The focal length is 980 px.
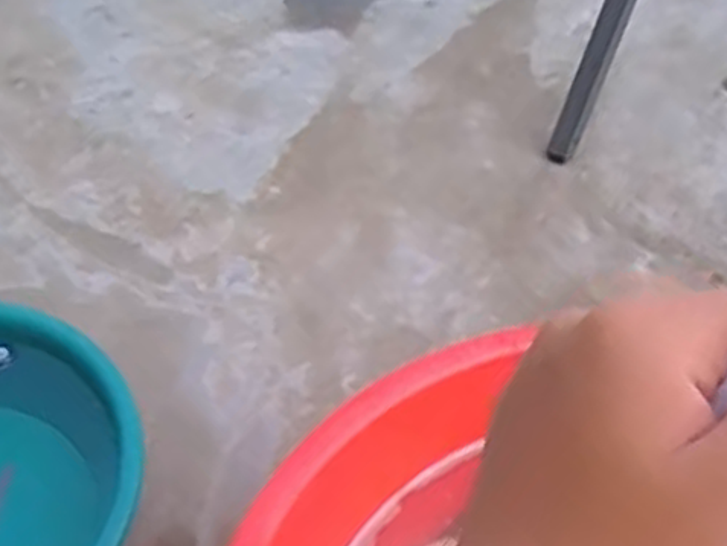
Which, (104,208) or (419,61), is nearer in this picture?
(104,208)

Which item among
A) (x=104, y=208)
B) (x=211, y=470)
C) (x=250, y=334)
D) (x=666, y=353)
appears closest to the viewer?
(x=666, y=353)

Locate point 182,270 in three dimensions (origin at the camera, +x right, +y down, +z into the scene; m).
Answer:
(-0.191, -0.003, 1.019)

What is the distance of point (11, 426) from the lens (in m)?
0.80

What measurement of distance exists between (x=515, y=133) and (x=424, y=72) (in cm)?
15.4

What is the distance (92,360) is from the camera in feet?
2.51

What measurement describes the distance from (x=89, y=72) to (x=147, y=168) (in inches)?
8.75

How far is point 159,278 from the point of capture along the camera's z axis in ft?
3.31

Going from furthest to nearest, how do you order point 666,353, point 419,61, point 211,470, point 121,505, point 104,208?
point 419,61 → point 104,208 → point 211,470 → point 121,505 → point 666,353

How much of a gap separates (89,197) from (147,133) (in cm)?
12.4

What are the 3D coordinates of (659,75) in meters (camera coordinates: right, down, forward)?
(0.351, -0.236, 1.233)

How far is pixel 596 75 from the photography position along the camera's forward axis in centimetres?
111.1

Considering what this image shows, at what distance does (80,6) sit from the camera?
135.1 cm

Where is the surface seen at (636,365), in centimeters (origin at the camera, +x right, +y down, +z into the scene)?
(5.2, 1.8, 19.6)

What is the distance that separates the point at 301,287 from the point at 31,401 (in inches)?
12.74

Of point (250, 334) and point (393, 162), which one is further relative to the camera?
point (393, 162)

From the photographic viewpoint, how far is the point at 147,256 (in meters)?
1.03

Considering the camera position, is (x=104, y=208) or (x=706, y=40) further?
(x=706, y=40)

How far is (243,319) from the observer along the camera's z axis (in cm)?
97.9

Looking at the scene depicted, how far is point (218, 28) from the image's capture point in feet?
4.36

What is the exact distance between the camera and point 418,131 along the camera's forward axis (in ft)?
3.88

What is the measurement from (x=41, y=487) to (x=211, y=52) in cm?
70.0

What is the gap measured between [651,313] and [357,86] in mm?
1074
